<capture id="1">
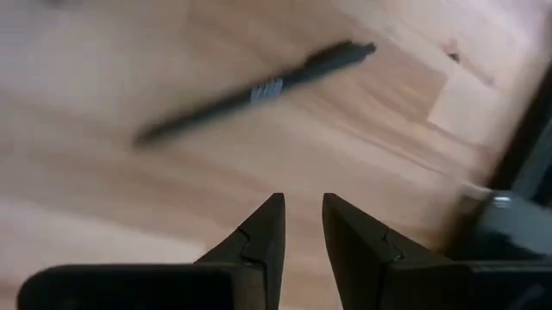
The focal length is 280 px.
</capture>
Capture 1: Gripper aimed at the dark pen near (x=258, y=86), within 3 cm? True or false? False
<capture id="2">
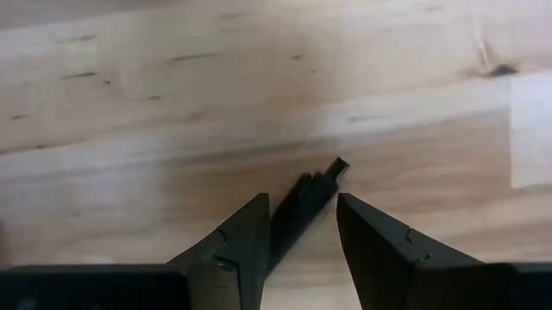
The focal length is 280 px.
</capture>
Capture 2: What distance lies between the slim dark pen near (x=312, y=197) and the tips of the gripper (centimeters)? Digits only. 0.4
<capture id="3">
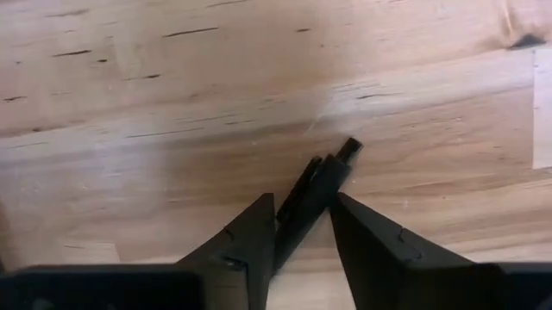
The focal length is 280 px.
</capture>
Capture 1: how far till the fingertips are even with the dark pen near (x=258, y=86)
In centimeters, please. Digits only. 6.7
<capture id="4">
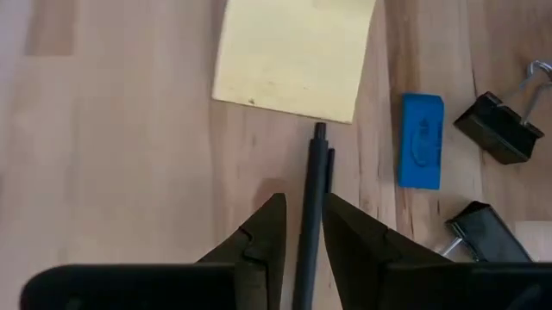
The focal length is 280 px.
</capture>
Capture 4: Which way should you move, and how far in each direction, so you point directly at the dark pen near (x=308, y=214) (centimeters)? 0.3 to the right / 2.2 down
